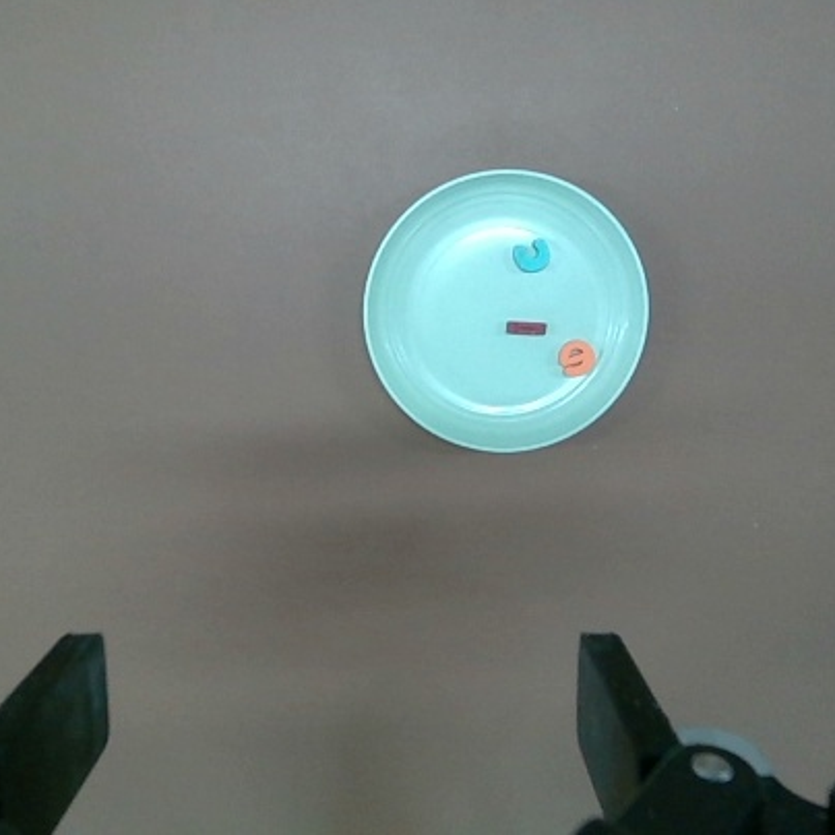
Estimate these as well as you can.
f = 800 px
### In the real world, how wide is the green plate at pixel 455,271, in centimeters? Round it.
20cm

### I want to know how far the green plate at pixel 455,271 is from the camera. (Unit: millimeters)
571mm

